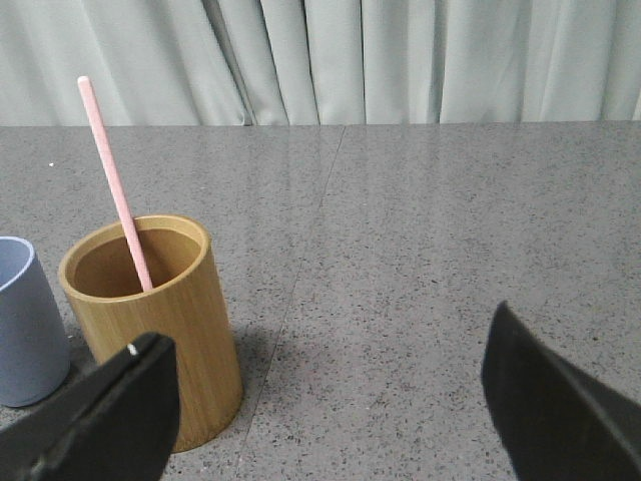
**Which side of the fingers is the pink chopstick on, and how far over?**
141 millimetres to the left.

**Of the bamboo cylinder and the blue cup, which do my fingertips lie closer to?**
The bamboo cylinder.

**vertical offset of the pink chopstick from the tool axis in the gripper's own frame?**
46 millimetres up.

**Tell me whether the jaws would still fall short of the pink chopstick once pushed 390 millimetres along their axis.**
No.

